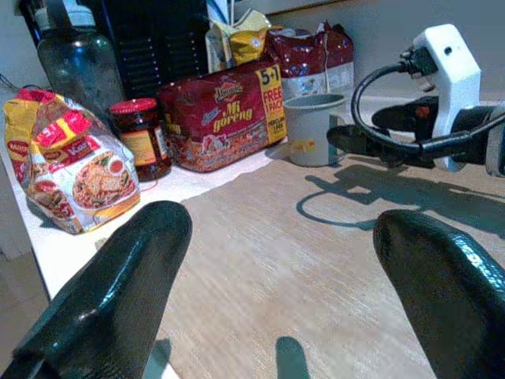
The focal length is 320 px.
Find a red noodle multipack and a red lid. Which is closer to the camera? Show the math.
Red noodle multipack: at (74, 170), depth ≈ 33.2 cm
Red lid: at (134, 106), depth ≈ 41.8 cm
Depths: 33.2 < 41.8
Closer: red noodle multipack
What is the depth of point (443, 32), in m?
0.247
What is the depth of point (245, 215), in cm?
33.3
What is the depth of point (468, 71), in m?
0.249
